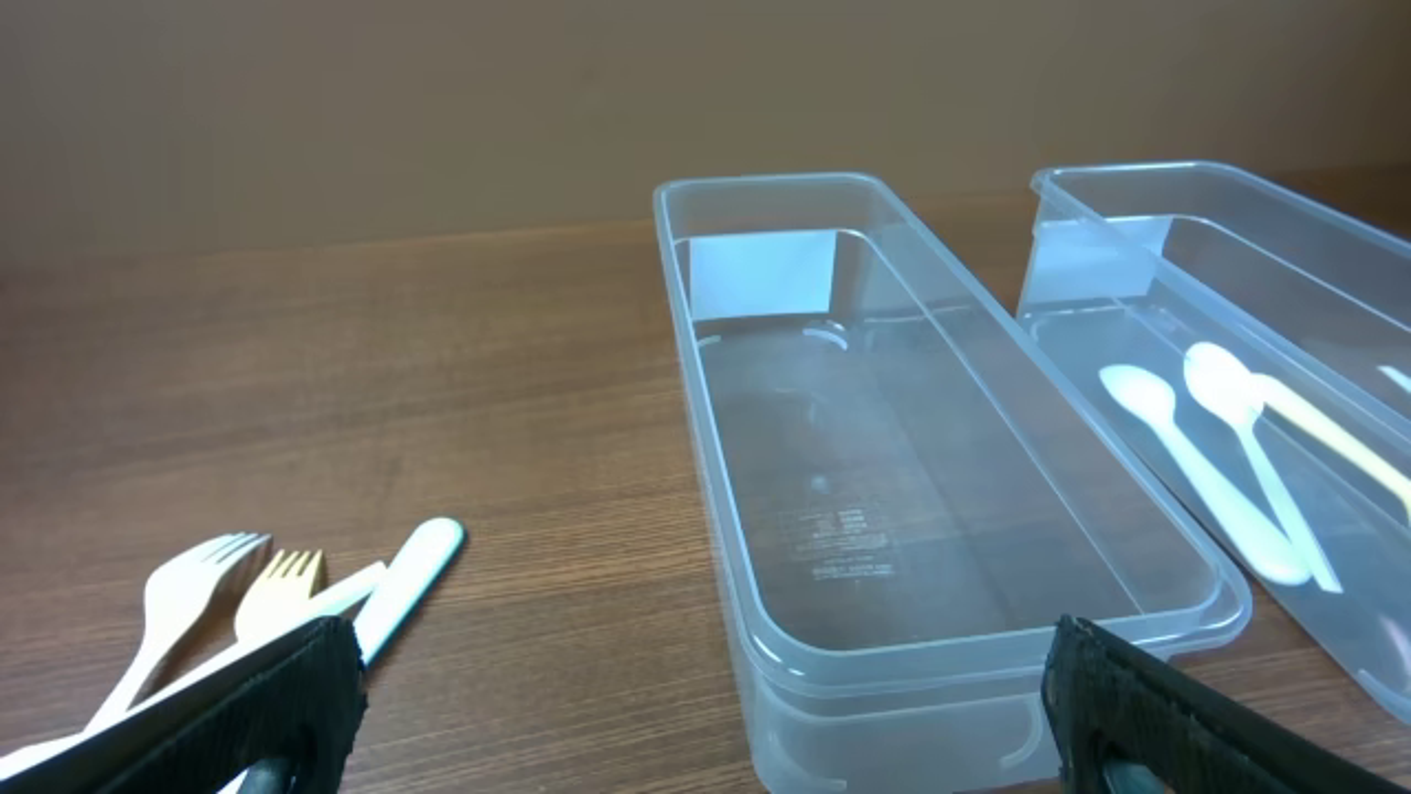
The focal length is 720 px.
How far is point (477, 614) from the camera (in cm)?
29.0
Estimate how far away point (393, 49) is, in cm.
50.4
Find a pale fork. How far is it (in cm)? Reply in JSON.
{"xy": [208, 570], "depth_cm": 29.3}
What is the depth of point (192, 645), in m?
0.277
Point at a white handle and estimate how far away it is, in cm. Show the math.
Pixel: (1262, 543)
Endpoints: (1153, 427), (1296, 583)
Apparent size = sqrt((1296 - 1153)**2 + (583 - 427)**2) = 212 px
Actual size ~ 9.1 cm
Distance = focal length * actual size / apparent size = 720 * 9.1 / 212 = 30.9 cm
